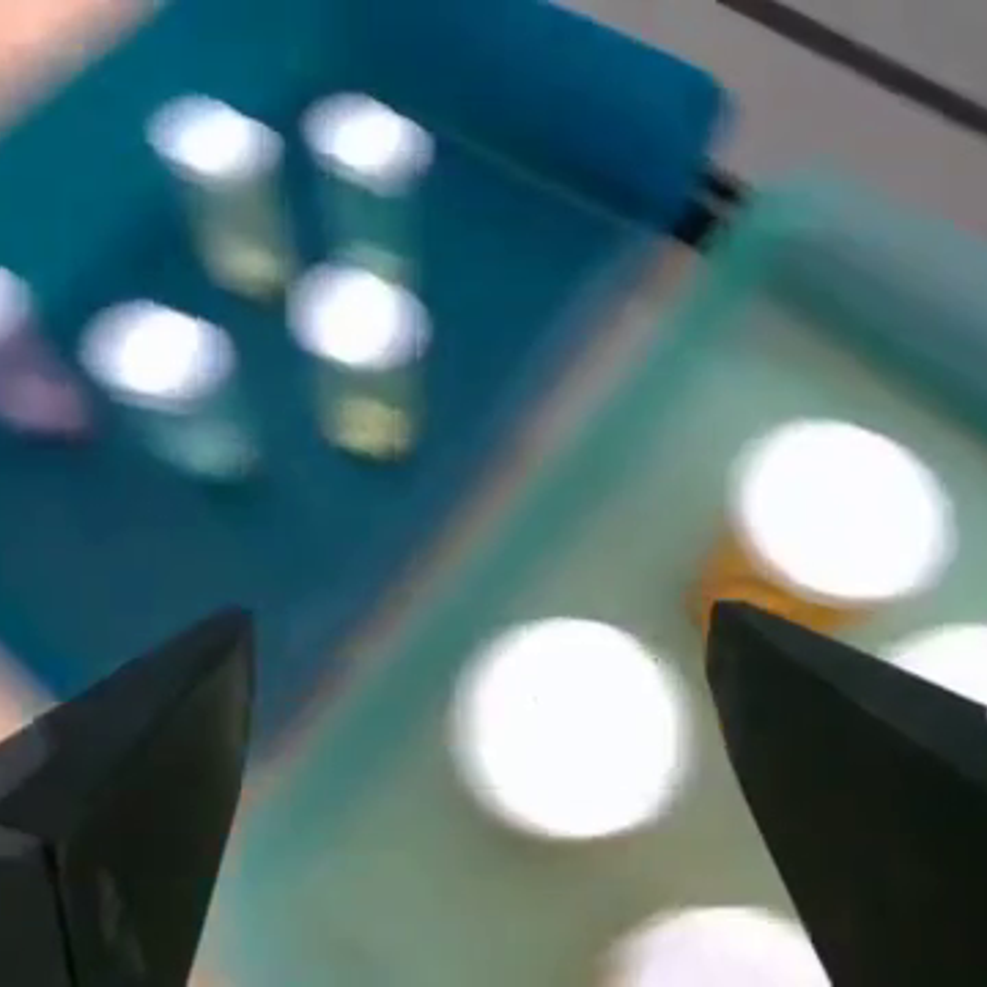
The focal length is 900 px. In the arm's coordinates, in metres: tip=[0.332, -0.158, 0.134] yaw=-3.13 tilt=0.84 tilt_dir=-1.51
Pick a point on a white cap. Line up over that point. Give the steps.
White cap: pixel (840, 503)
Where the gripper would land: (490, 770)
Error right in the image ≈ 0.080 m
Error up in the image ≈ 0.056 m
Image right, in the arm's axes = (cos(yaw), sin(yaw)) = (cos(-3.13), sin(-3.13)) = (-1.000, -0.012)
Image up, in the arm's axes = (-sin(yaw), cos(yaw)) = (0.012, -1.000)
Move = error right × image right + error up × image up = 0.080 × (-1.000, -0.012) + 0.056 × (0.012, -1.000) = (-0.079, -0.057) m
Goal = tip + move = (0.332, -0.158) + (-0.079, -0.057) = (0.253, -0.215) m
Length of the move = √((-0.079)² + (-0.057)²) = 0.097 m
Lined up before the move (within 0.02 m)? 0.097 ≥ 0.02, so no
